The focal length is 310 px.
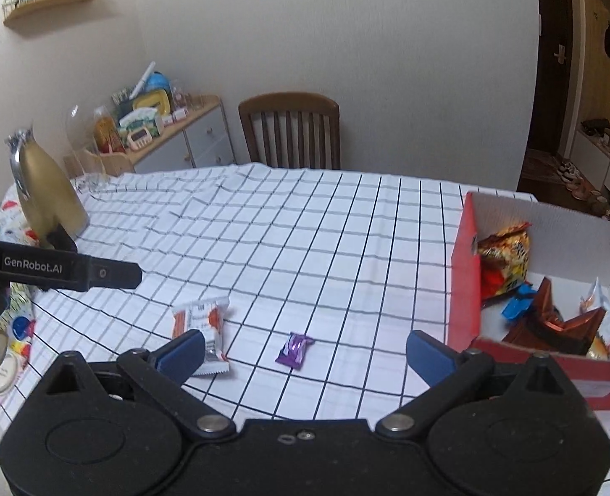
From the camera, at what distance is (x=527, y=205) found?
27.7 cm

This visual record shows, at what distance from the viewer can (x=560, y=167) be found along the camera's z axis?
1.765 m

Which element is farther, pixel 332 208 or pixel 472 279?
pixel 332 208

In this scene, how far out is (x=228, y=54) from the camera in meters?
0.982

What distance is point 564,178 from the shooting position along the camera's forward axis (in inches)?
66.98

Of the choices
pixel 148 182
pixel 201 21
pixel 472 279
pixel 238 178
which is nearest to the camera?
pixel 472 279

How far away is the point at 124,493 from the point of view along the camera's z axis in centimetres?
3.1

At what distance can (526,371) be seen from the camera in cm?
6.8

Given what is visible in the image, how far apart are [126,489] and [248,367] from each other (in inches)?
10.38

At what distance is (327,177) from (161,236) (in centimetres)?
30.0

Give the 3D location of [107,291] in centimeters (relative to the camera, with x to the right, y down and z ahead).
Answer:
(-28.5, 6.0, 38.4)

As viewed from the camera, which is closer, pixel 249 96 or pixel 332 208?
pixel 332 208

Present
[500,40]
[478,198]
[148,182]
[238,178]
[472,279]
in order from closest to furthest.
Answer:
[472,279]
[478,198]
[238,178]
[148,182]
[500,40]

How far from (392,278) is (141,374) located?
0.314 metres

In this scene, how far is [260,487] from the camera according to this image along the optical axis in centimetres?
3.9

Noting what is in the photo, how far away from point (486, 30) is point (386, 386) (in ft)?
3.550

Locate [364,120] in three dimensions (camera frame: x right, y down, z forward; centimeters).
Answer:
(21.1, -46.1, 105.0)

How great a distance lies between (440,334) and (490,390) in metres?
0.227

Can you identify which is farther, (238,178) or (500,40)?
(500,40)

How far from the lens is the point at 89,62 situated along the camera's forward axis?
746mm

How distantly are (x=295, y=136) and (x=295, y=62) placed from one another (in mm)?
287

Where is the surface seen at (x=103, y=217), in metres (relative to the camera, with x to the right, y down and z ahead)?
(-0.425, -0.069, 0.561)

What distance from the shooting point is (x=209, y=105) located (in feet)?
3.510
